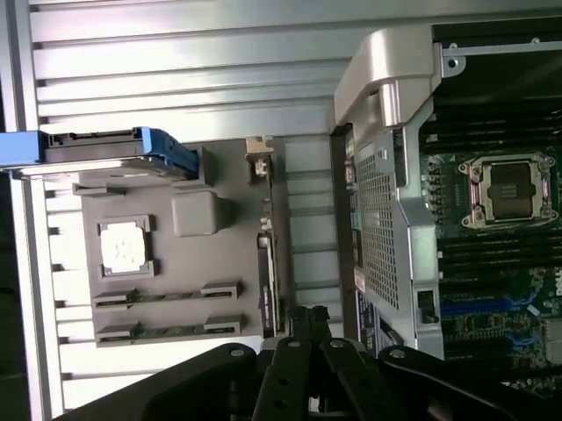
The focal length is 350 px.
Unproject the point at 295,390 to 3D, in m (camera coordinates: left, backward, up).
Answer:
(-0.004, -0.080, -0.041)

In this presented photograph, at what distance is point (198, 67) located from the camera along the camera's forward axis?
0.366m

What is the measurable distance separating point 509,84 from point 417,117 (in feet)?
0.506

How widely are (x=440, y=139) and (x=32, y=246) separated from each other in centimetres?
44.6

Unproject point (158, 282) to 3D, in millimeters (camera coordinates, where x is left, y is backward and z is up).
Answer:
(126, -358, -71)

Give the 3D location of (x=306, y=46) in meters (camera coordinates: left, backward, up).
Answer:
(-0.028, -0.365, 0.178)

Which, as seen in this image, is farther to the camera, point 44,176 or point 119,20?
point 119,20

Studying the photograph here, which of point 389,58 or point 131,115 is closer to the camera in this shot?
point 389,58

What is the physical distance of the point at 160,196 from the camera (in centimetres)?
35.6

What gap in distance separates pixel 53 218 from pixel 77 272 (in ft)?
0.206

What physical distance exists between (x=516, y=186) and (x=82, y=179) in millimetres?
408

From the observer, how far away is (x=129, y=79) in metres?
0.365

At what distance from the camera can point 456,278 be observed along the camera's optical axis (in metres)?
0.361

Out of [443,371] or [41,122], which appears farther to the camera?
[41,122]

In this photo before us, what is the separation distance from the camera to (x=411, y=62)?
0.205 meters

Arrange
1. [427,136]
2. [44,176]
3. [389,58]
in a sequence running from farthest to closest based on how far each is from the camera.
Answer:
1. [427,136]
2. [44,176]
3. [389,58]

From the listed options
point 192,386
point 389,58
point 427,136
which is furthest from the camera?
point 427,136

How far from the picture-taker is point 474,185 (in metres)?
0.357

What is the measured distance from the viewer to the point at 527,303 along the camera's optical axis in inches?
14.27

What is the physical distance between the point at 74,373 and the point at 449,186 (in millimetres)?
447

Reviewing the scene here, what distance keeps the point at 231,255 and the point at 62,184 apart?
19.5 cm

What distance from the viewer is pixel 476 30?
21.5cm

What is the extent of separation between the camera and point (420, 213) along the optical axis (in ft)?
0.704
